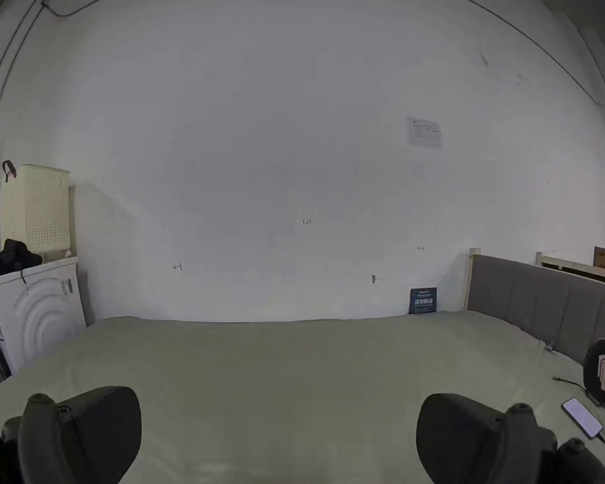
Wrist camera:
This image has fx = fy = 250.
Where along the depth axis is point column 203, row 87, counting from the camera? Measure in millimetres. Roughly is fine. It's roughly 1097 millimeters from the lens.
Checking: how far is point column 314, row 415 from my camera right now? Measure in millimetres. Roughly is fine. Around 468 millimeters.
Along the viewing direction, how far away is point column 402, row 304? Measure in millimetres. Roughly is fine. It's about 1234 millimeters away.
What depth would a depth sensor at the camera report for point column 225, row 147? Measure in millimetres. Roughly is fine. About 1127 millimeters from the camera.
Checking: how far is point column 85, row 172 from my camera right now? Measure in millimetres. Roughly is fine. Point column 85, row 172 sits about 1047 millimeters away.
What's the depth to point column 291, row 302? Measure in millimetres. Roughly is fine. Roughly 1177 millimeters.
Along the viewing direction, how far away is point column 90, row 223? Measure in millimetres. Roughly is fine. Approximately 1063 millimeters.
